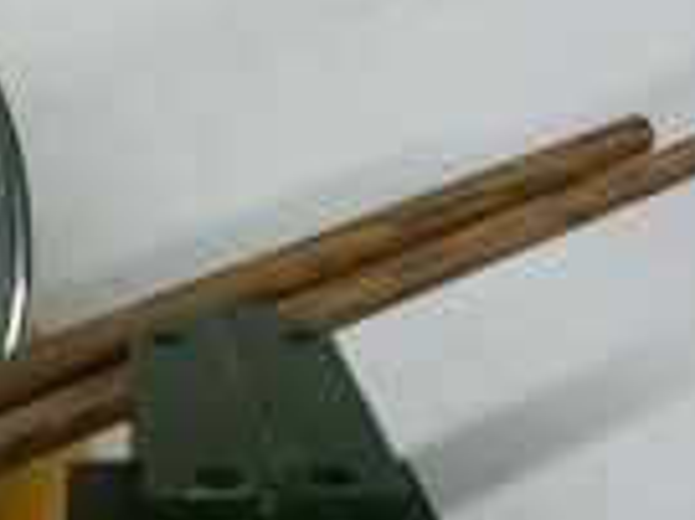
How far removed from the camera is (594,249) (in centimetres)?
19.2

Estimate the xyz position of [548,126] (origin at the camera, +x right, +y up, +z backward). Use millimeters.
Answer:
(33, 23, -204)

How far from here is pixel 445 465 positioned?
6.67 inches

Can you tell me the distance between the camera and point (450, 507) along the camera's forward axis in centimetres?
16.6

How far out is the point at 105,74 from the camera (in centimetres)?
19.5

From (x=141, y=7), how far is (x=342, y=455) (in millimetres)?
142

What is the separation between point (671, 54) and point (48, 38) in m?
0.11

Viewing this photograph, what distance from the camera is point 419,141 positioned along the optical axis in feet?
0.65

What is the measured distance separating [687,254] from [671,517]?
45 millimetres

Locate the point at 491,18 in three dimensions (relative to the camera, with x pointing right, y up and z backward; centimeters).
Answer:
(2.5, 4.4, -21.4)

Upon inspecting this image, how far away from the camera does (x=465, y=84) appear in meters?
0.20

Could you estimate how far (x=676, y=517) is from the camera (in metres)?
0.17

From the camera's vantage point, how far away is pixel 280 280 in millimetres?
98

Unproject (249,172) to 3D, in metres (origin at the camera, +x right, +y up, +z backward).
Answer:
(-0.017, 0.015, -0.190)

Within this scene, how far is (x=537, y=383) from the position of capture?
179 mm
